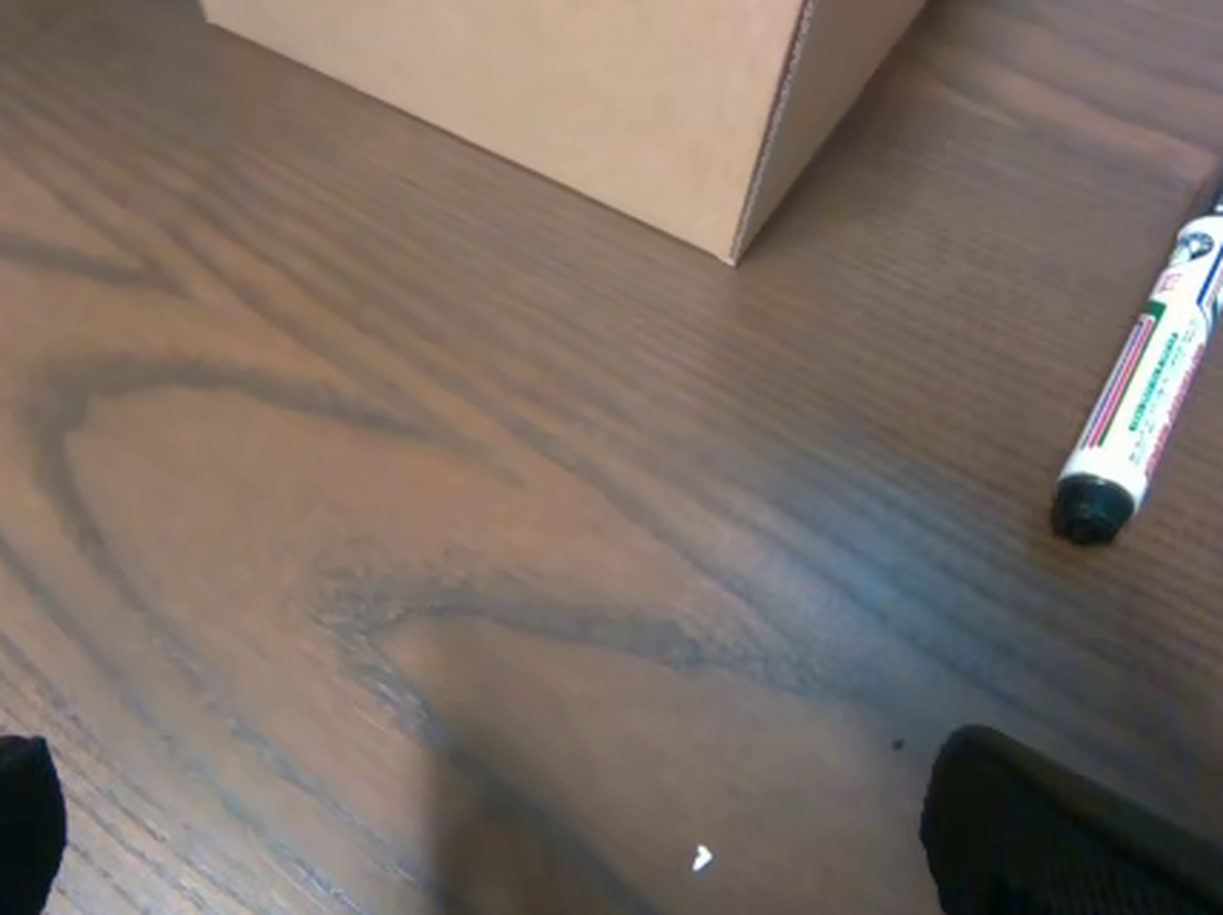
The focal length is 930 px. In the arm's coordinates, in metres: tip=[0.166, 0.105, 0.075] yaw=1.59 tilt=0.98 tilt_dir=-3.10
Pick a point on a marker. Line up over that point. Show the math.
Marker: at (1107, 471)
Going straight down, the gripper lands at: (498, 902)
Error right in the picture ≈ 0.129 m
Error up in the picture ≈ 0.081 m
Picture right, in the arm's axes = (cos(yaw), sin(yaw)) = (cos(1.59), sin(1.59)) = (-0.019, 1.000)
Picture up, in the arm's axes = (-sin(yaw), cos(yaw)) = (-1.000, -0.019)
Move = error right × picture right + error up × picture up = 0.129 × (-0.019, 1.000) + 0.081 × (-1.000, -0.019) = (-0.083, 0.127) m
Goal = tip + move = (0.166, 0.105) + (-0.083, 0.127) = (0.083, 0.232) m
Length of the move = √((-0.083)² + 0.127²) = 0.152 m
Lined up already (within 0.02 m)? 0.152 ≥ 0.02, so no
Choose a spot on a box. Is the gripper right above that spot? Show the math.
Box: at (651, 72)
Going straight down, the gripper lands at: (498, 902)
Error right in the picture ≈ 0.036 m
Error up in the picture ≈ 0.165 m
Picture right, in the arm's axes = (cos(yaw), sin(yaw)) = (cos(1.59), sin(1.59)) = (-0.019, 1.000)
Picture up, in the arm's axes = (-sin(yaw), cos(yaw)) = (-1.000, -0.019)
Move = error right × picture right + error up × picture up = 0.036 × (-0.019, 1.000) + 0.165 × (-1.000, -0.019) = (-0.166, 0.033) m
Goal = tip + move = (0.166, 0.105) + (-0.166, 0.033) = (0.000, 0.138) m
Length of the move = √((-0.166)² + 0.033²) = 0.169 m
Lined up (within 0.02 m)? 0.169 ≥ 0.02, so no
